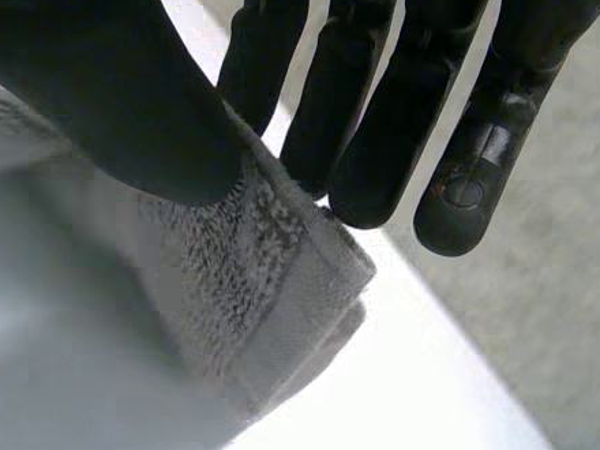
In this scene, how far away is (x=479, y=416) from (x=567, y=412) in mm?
179

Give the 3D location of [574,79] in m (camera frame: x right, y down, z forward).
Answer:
(0.311, -0.165, 0.618)

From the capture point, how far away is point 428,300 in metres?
0.70

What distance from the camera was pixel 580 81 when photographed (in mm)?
617

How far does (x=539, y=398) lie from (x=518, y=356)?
60 mm

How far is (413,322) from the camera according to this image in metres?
0.63

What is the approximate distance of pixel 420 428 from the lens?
465 mm

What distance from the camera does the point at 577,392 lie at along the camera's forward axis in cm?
66.9

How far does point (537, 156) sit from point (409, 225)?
0.574ft

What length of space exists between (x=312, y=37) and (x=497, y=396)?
1.696 feet

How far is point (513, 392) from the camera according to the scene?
0.70 metres

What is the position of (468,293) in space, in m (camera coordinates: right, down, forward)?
(0.218, 0.089, 0.700)

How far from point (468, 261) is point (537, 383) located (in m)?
0.18

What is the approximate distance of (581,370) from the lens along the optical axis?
2.175 ft

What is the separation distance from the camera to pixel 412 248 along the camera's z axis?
2.356 ft

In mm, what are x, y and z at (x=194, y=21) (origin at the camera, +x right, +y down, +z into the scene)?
(-141, -271, 717)

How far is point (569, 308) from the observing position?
0.66 meters

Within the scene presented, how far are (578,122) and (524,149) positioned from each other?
64 mm
